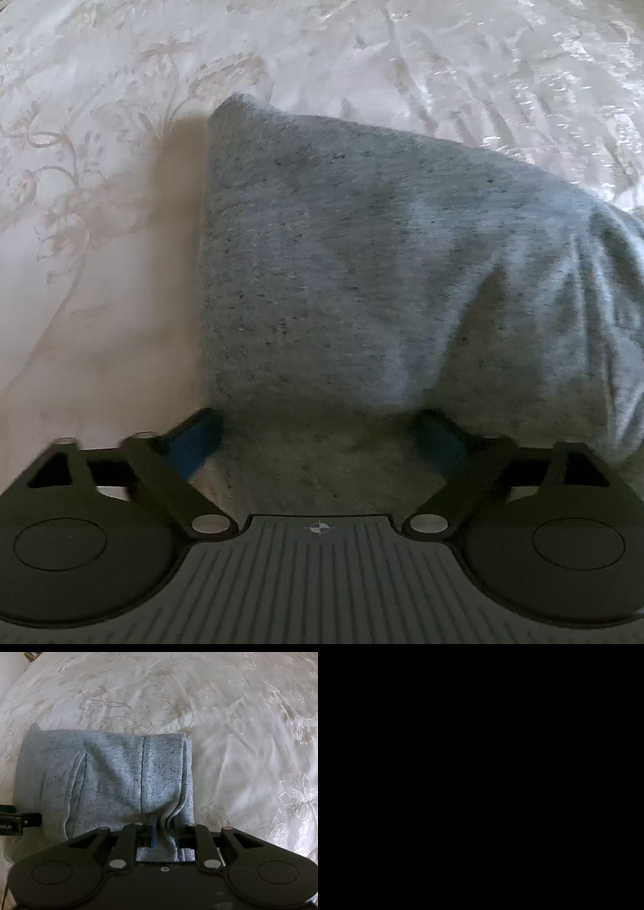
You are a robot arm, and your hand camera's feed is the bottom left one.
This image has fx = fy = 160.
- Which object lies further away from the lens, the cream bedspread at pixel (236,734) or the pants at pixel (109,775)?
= cream bedspread
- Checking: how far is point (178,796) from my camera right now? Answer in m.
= 0.122
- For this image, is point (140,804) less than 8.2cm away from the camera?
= no
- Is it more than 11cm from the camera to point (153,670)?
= yes
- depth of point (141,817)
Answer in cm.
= 12.7
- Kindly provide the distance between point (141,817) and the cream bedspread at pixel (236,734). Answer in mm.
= 158
